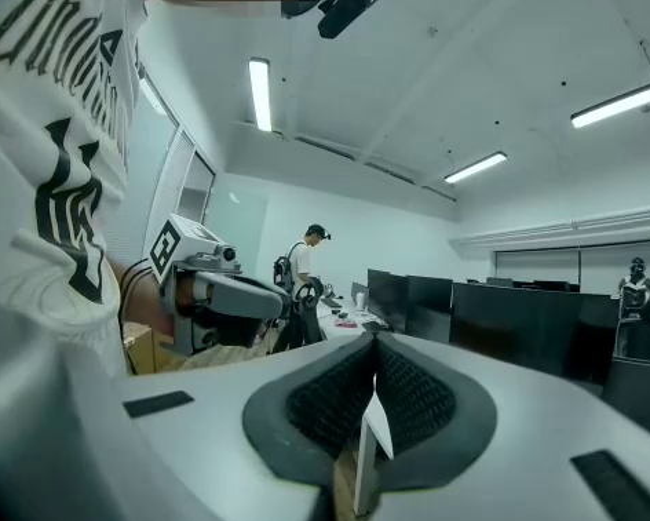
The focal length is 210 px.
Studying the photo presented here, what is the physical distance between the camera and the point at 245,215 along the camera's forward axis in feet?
11.689

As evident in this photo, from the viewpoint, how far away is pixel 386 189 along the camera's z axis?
412.6 centimetres

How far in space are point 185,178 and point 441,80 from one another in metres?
3.368

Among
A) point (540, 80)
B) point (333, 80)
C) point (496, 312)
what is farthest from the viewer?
point (333, 80)

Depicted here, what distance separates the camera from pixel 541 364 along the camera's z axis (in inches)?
15.16

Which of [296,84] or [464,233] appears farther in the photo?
[464,233]

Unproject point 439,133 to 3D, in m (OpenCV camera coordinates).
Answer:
(1.786, -2.050, 2.607)

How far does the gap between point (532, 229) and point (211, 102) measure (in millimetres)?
5108

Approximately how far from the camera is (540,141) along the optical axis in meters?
1.745

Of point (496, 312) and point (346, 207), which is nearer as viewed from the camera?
point (496, 312)

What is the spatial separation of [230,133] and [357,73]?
2333 millimetres

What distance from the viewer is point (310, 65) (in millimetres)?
2022

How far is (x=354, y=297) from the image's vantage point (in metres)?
2.854

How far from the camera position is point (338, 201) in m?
3.905

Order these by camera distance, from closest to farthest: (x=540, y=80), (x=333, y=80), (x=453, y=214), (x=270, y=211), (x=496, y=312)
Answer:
(x=496, y=312) < (x=540, y=80) < (x=333, y=80) < (x=270, y=211) < (x=453, y=214)

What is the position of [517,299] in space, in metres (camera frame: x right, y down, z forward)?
(0.598, 0.151, 0.491)

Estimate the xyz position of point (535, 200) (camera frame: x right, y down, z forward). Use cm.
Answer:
(362.1, -95.6, 237.3)

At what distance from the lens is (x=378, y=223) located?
4.052 m

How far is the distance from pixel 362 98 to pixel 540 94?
2.408 metres

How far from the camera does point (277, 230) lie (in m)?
3.688

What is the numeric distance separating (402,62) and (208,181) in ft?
10.658

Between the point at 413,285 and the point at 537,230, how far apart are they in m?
2.836

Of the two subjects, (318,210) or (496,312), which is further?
(318,210)
